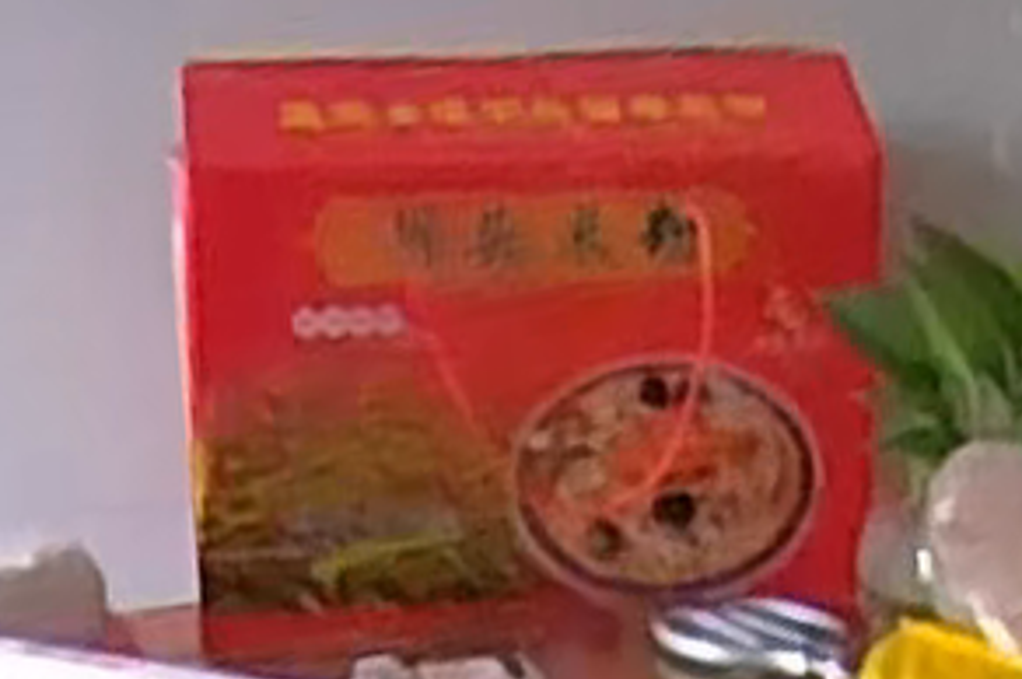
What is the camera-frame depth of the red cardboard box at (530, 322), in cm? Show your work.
Edges: (184, 367), (868, 372)
True span parallel to the image plane ≈ 38.0 cm
Apparent span = √((868 - 184)² + (372 - 367)²) = 684 px
Focal length ≈ 2430 px
Depth = focal length · true span / apparent span = 2430 · 38.0 / 684 = 135.0 cm
